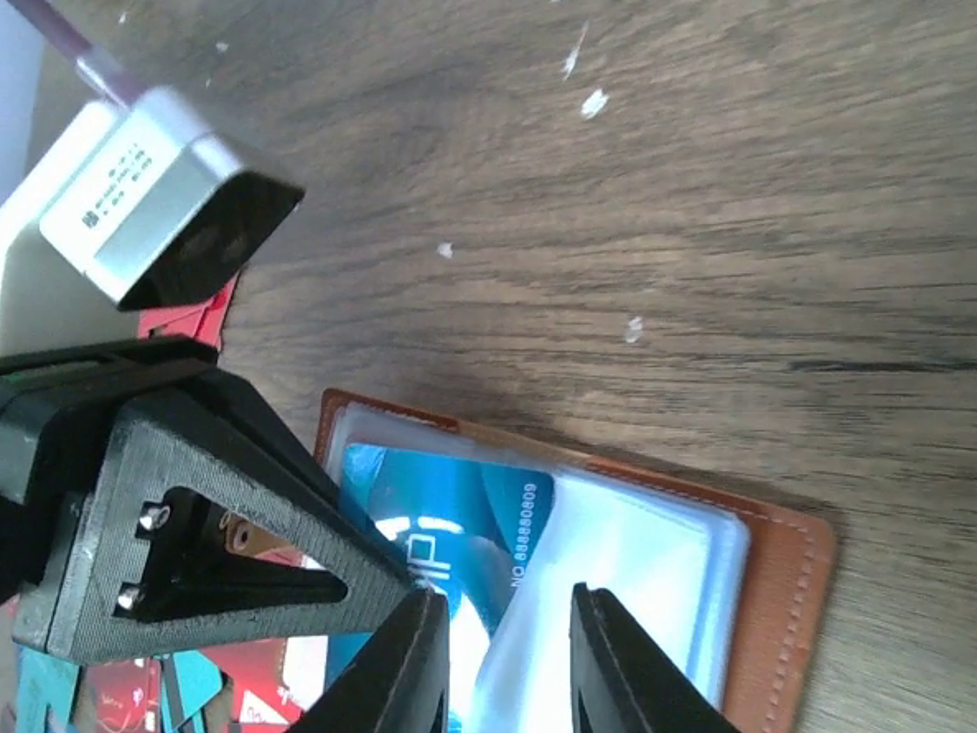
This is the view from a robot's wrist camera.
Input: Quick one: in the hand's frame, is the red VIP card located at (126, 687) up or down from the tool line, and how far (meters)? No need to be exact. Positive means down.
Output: +0.20
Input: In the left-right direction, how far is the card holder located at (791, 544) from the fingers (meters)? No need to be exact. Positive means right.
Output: +0.06
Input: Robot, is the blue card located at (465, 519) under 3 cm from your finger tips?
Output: no
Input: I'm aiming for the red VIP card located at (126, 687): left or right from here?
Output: left
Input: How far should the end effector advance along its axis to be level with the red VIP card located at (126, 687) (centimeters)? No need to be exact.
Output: 15
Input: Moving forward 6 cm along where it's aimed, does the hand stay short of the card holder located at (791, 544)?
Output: no
